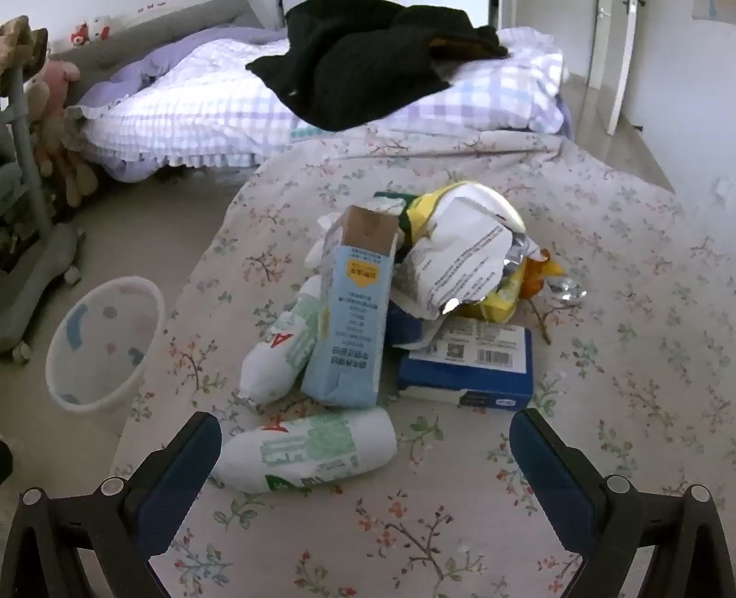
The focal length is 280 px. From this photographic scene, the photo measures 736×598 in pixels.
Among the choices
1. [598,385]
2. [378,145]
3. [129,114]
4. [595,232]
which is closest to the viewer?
[598,385]

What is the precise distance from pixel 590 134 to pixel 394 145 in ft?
5.779

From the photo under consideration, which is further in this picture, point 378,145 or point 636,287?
point 378,145

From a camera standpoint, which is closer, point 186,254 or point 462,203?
point 462,203

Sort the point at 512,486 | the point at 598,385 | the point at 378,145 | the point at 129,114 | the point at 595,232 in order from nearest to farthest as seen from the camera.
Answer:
the point at 512,486 → the point at 598,385 → the point at 595,232 → the point at 378,145 → the point at 129,114

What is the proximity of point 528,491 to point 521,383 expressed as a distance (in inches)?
2.80

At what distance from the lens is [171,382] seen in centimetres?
22.3

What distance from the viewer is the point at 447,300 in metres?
0.176

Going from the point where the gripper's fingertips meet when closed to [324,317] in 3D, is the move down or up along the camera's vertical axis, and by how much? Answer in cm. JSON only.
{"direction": "up", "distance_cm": 2.9}

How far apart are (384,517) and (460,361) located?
0.107 metres

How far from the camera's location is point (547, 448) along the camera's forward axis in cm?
7.6

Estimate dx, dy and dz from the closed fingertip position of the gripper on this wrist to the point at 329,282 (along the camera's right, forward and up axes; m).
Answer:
(-0.023, 0.054, 0.049)

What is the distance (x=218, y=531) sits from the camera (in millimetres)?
147

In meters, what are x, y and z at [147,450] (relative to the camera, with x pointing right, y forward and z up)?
(-0.168, 0.184, -0.112)

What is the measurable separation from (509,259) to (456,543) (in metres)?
0.167

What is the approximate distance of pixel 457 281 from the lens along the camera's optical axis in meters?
0.176

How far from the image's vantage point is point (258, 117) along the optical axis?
21.07 inches

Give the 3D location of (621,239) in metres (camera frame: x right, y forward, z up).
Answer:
(0.324, 0.304, 0.082)

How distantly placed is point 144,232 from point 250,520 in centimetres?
110.7

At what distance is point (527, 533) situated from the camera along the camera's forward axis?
138mm

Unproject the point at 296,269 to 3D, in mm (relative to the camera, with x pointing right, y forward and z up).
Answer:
(-64, 289, 32)

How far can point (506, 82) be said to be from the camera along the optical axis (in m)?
0.326

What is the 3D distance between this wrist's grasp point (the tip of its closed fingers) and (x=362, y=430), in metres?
0.051

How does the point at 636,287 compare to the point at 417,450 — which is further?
the point at 636,287

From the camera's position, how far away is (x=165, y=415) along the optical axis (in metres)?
0.203

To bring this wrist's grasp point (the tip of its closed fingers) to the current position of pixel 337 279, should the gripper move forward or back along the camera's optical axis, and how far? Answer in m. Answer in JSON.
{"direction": "forward", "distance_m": 0.044}

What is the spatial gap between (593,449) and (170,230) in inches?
45.28
